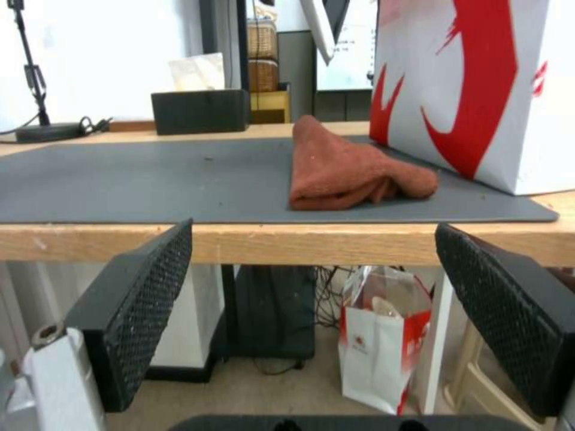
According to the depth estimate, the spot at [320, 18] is 89 centimetres from the camera.
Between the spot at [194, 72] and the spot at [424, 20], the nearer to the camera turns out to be the spot at [424, 20].
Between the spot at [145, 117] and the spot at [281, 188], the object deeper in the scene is the spot at [145, 117].
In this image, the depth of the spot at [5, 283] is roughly 100 centimetres.
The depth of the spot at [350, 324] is 105 centimetres.
